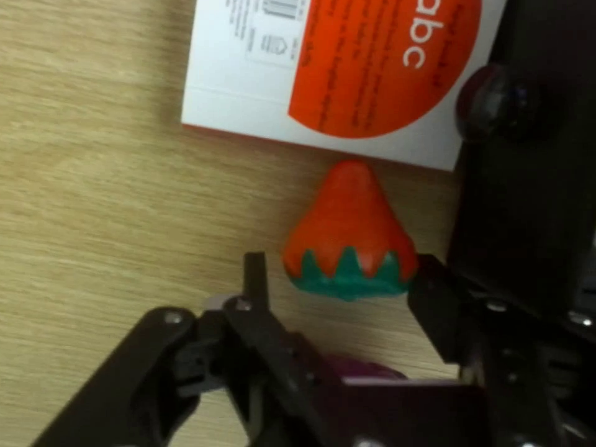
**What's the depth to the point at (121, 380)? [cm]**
9.0 centimeters

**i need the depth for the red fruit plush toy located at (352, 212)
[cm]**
15.4 centimeters

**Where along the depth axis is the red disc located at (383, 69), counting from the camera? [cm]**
15.7 centimeters

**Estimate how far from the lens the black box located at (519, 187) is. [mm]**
144 millimeters

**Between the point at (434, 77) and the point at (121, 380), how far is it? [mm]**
136 millimeters

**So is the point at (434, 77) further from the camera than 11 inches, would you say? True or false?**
false

